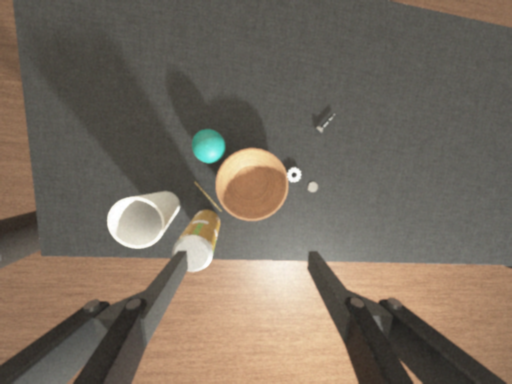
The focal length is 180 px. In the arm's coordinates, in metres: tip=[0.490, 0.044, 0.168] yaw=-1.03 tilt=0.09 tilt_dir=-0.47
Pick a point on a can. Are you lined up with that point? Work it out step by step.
Can: at (199, 239)
Going straight down, the gripper lands at: (239, 191)
Gap right in the image ≈ -0.055 m
Gap up in the image ≈ -0.044 m
Image right, in the arm's axes = (cos(yaw), sin(yaw)) = (cos(-1.03), sin(-1.03)) = (0.515, -0.857)
Image up, in the arm's axes = (-sin(yaw), cos(yaw)) = (0.857, 0.515)
Move = gap right * image right + gap up * image up = -0.055 * (0.515, -0.857) + (-0.044) * (0.857, 0.515) = (-0.066, 0.024) m
Target = tip + move = (0.490, 0.044) + (-0.066, 0.024) = (0.424, 0.068) m
Length of the move = sqrt((-0.066)^2 + 0.024^2) = 0.070 m
Lined up (within 0.02 m)? 0.070 >= 0.02, so no
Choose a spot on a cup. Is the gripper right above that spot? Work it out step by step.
Cup: at (142, 218)
Going straight down, the gripper lands at: (239, 191)
Gap right in the image ≈ -0.165 m
Gap up in the image ≈ -0.042 m
Image right, in the arm's axes = (cos(yaw), sin(yaw)) = (cos(-1.03), sin(-1.03)) = (0.515, -0.857)
Image up, in the arm's axes = (-sin(yaw), cos(yaw)) = (0.857, 0.515)
Move = gap right * image right + gap up * image up = -0.165 * (0.515, -0.857) + (-0.042) * (0.857, 0.515) = (-0.121, 0.120) m
Target = tip + move = (0.490, 0.044) + (-0.121, 0.120) = (0.369, 0.164) m
Length of the move = sqrt((-0.121)^2 + 0.120^2) = 0.170 m
Lined up (within 0.02 m)? 0.170 >= 0.02, so no
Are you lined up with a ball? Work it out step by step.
Ball: at (208, 145)
Going straight down, the gripper lands at: (239, 191)
Gap right in the image ≈ -0.051 m
Gap up in the image ≈ 0.083 m
Image right, in the arm's axes = (cos(yaw), sin(yaw)) = (cos(-1.03), sin(-1.03)) = (0.515, -0.857)
Image up, in the arm's axes = (-sin(yaw), cos(yaw)) = (0.857, 0.515)
Move = gap right * image right + gap up * image up = -0.051 * (0.515, -0.857) + 0.083 * (0.857, 0.515) = (0.045, 0.086) m
Target = tip + move = (0.490, 0.044) + (0.045, 0.086) = (0.535, 0.130) m
Length of the move = sqrt(0.045^2 + 0.086^2) = 0.097 m
Lined up (within 0.02 m)? 0.097 >= 0.02, so no
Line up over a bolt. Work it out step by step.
Bolt: at (320, 128)
Going straight down, the gripper lands at: (239, 191)
Gap right in the image ≈ 0.156 m
Gap up in the image ≈ 0.126 m
Image right, in the arm's axes = (cos(yaw), sin(yaw)) = (cos(-1.03), sin(-1.03)) = (0.515, -0.857)
Image up, in the arm's axes = (-sin(yaw), cos(yaw)) = (0.857, 0.515)
Move = gap right * image right + gap up * image up = 0.156 * (0.515, -0.857) + 0.126 * (0.857, 0.515) = (0.188, -0.069) m
Target = tip + move = (0.490, 0.044) + (0.188, -0.069) = (0.678, -0.025) m
Length of the move = sqrt(0.188^2 + (-0.069)^2) = 0.200 m
Lined up before the move (within 0.02 m)? 0.200 >= 0.02, so no
